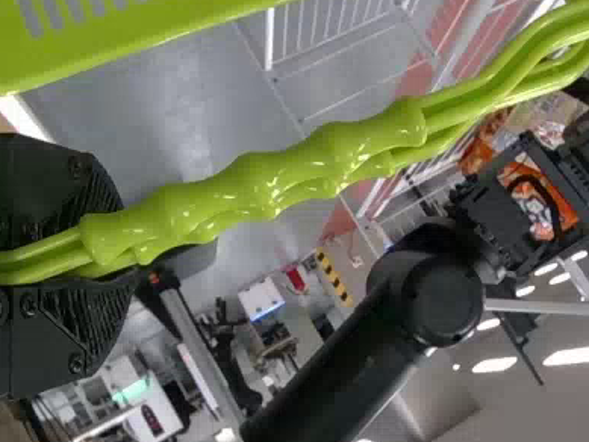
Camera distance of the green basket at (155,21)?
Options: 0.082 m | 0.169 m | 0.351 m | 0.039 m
0.351 m
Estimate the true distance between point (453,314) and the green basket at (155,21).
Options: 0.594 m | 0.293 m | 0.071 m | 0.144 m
0.293 m
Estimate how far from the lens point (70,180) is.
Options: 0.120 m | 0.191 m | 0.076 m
0.191 m
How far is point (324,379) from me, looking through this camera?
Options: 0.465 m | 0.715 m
0.465 m
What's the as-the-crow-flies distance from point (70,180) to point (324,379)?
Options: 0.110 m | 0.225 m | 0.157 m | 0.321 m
0.321 m
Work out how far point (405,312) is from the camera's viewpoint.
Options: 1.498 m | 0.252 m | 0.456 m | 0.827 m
0.456 m
